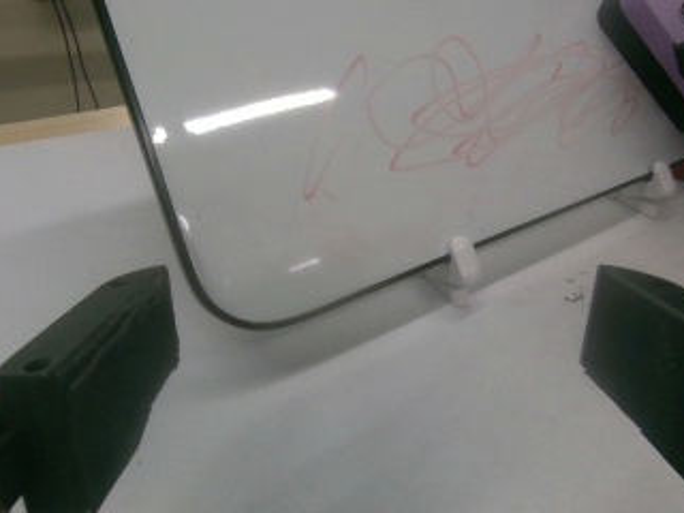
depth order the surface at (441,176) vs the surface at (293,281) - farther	surface at (441,176)
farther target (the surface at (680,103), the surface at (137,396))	surface at (680,103)
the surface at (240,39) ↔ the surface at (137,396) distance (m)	0.155
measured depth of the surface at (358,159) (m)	0.205
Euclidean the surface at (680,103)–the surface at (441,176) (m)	0.191
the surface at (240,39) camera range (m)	0.185
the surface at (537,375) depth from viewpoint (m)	0.206
